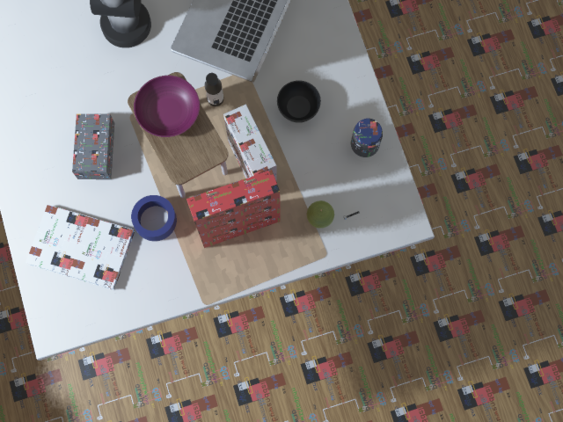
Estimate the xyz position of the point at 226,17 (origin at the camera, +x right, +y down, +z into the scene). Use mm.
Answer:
(-148, -521, 2491)

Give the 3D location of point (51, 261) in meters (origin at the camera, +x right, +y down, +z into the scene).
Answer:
(-0.572, 0.126, 2.309)

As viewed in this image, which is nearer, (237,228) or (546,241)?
(237,228)

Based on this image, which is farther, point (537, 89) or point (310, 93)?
point (537, 89)

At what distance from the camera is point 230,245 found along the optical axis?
7.685ft

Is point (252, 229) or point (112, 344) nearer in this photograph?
point (252, 229)

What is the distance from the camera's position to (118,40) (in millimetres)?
2450

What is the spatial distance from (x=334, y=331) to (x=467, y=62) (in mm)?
1122

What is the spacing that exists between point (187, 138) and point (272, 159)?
21.5 cm

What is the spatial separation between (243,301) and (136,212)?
984 mm

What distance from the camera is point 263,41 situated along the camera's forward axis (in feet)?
8.117

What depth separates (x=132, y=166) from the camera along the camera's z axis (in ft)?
7.866

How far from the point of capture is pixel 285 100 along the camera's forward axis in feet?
7.980

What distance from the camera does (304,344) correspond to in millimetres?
3182

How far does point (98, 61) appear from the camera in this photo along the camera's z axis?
2.473m

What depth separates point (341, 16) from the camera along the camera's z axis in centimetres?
250.6

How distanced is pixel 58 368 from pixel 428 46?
1772 mm
